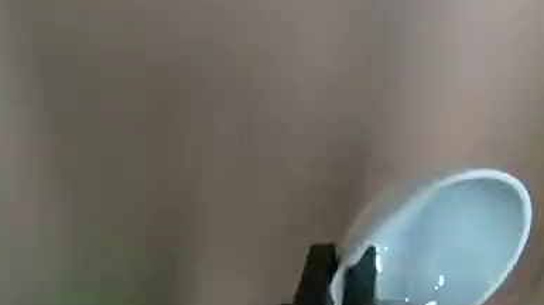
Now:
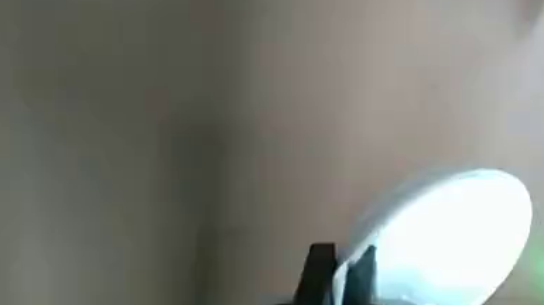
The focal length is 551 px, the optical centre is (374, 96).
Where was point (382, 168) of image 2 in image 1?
[504, 101]
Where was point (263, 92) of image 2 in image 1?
[420, 42]
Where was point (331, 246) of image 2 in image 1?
on the gripper
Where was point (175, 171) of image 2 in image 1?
[348, 117]
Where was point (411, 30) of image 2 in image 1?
out of view
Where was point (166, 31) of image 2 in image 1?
out of view
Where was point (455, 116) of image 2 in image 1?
out of view
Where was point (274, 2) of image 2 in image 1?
out of view
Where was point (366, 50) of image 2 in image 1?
out of view
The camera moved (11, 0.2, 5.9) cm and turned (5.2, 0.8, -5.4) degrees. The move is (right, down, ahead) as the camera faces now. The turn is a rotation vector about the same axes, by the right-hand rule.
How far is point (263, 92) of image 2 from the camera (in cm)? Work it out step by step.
In image 1: (420, 42)
Lens distortion: small
Without the rotation = (420, 42) rotated by (-5.2, -0.8, 5.4) degrees = (415, 96)
Shift in x = 415 − 263 = 152 px
Pixels from centre = 415 − 374 = 41 px
Depth = (focal length × move right − pixels from centre × move ahead) / shift = (551 × 11 − 41 × 5.9) / 152 = (6061 − 241.9) / 152 = 5819.1 / 152 = 38.3 cm
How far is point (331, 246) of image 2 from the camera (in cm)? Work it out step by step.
In image 1: it moves with the camera, so can't triangulate
Depth ≈ 14.8 cm
